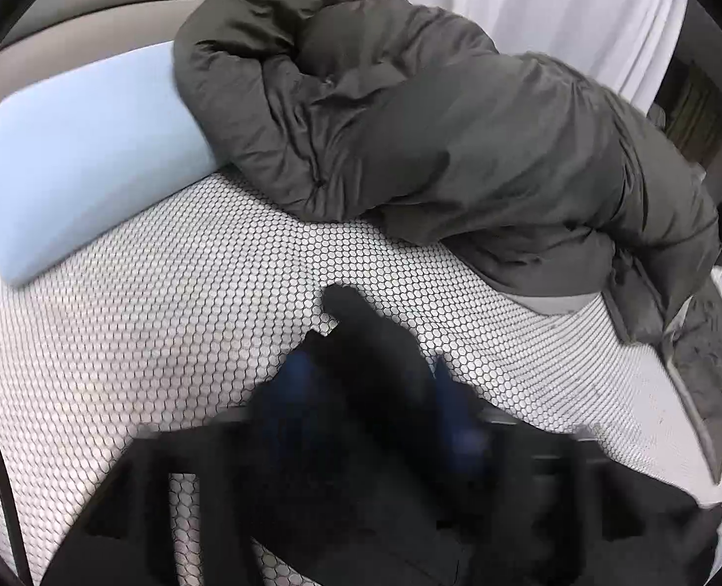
**The spot at 605,258: more than 90 cm from the lens or not? (yes/no)**
No

**Give the depth of the spot at 171,272 relative to the camera. In centimeters, please. Leave out the unit.**
27.4

**The spot at 605,258 from the spot at 171,272, distance? In centimeters, please. Leave out the unit.**
63.5

**What is the depth value of the spot at 457,144? In centimeters, please. Leave out the unit.**
27.6

**Find the real distance, not the image one, between the spot at 240,193 and the spot at 190,341. In centimeters, please. Leave out the unit.**
23.0

